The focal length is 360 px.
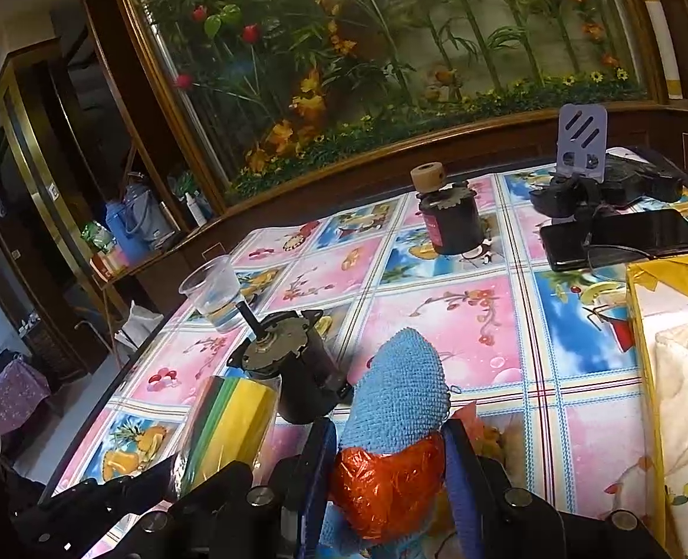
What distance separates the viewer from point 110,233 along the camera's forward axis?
1783mm

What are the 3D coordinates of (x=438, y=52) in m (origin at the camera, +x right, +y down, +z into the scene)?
(0.302, -0.824, 1.077)

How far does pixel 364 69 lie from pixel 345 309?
1.138 metres

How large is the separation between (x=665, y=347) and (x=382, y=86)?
1.290 m

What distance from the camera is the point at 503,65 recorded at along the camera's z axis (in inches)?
40.72

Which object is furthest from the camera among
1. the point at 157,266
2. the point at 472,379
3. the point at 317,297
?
the point at 157,266

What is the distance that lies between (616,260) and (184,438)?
0.341 m

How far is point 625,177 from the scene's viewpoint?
1.003ft

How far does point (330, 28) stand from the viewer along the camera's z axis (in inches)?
42.96

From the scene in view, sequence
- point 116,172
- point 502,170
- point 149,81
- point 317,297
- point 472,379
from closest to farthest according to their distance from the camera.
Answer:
point 472,379 < point 317,297 < point 502,170 < point 149,81 < point 116,172

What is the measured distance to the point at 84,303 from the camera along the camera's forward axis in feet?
8.247

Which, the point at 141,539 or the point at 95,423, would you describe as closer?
the point at 141,539

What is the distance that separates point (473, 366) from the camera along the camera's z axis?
0.226 metres

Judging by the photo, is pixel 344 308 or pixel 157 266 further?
pixel 157 266

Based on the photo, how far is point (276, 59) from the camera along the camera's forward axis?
1.208 meters

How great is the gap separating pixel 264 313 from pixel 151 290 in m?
1.582

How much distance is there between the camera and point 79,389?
269.2 cm

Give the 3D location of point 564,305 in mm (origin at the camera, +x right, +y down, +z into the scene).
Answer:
(165, 15, 236)

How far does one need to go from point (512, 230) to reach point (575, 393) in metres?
0.231

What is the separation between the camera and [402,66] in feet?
3.727

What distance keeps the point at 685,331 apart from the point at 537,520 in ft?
0.582

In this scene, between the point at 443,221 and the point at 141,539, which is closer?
the point at 141,539

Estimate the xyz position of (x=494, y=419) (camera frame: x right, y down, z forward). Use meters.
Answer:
(0.086, 0.079, 0.184)
